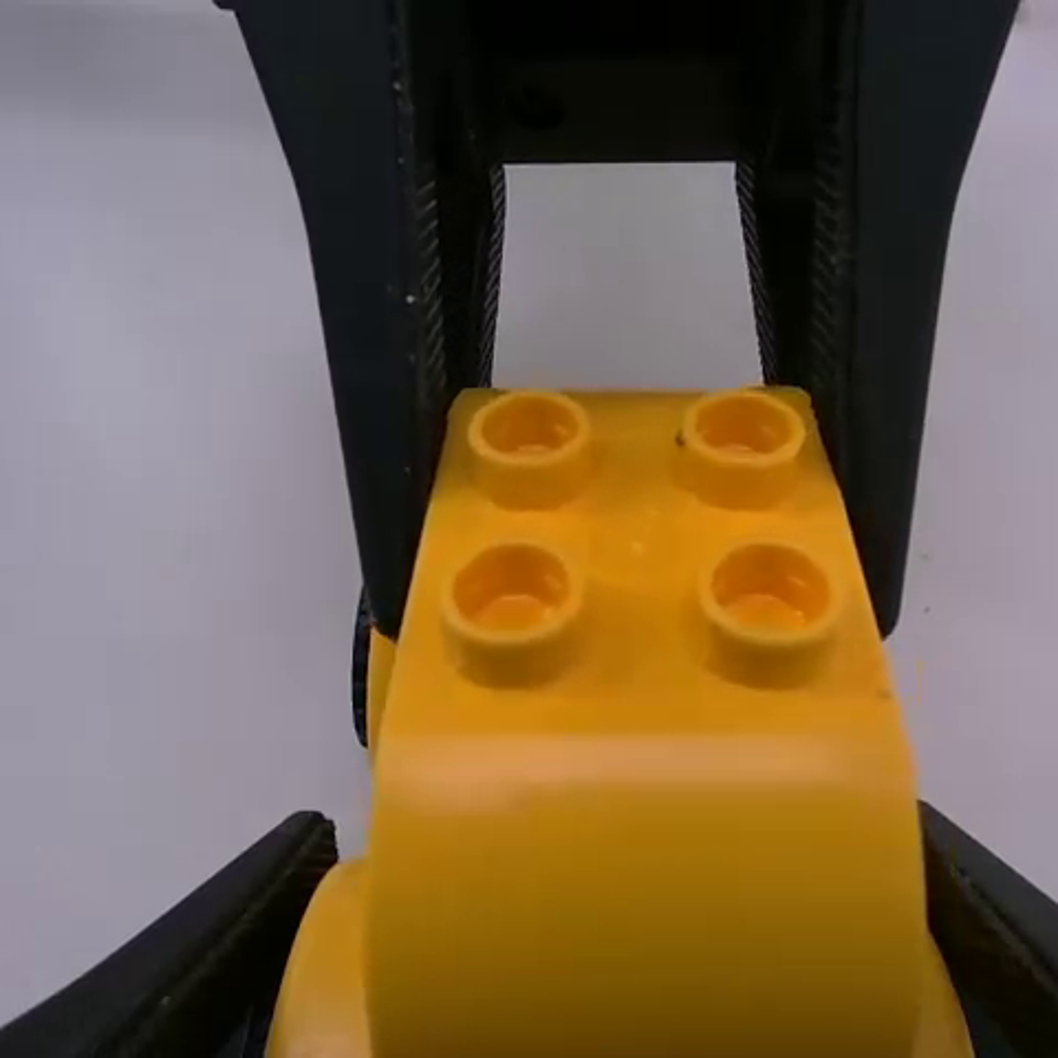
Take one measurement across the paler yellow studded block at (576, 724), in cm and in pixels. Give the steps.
Physical size ≈ 3.4 cm
Edges: (382, 724), (900, 724)
Apparent size = 900 − 382 = 518 px
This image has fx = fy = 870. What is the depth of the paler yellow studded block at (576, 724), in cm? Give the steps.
Distance = focal length × physical size / apparent size = 870 × 3.4 / 518 = 5.7 cm
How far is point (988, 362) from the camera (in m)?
0.195
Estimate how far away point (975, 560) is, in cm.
15.2
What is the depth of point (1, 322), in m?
0.180
